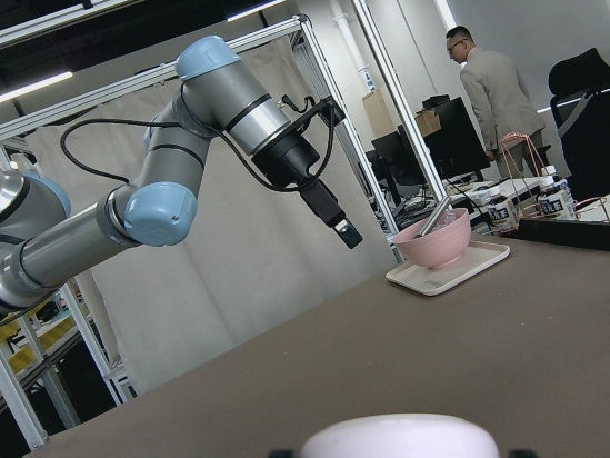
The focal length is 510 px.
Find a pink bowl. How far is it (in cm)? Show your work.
Position in the image: (433, 251)
Edge pixels: (402, 253), (470, 230)
Span in pixels = sqrt((470 - 402)**2 + (253 - 230)**2) = 72 px
Real span ~ 16.8 cm
Distance from the camera = focal length * real span / span in pixels = 510 * 16.8 / 72 = 119.0 cm
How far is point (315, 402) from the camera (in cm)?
81.2
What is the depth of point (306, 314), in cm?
133.3
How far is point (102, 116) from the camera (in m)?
1.862
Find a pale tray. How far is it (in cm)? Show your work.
Position in the image: (482, 255)
Edge pixels: (401, 284), (509, 251)
Span in pixels = sqrt((509 - 401)**2 + (284 - 251)**2) = 113 px
Real span ~ 25.4 cm
Distance from the camera = focal length * real span / span in pixels = 510 * 25.4 / 113 = 114.6 cm
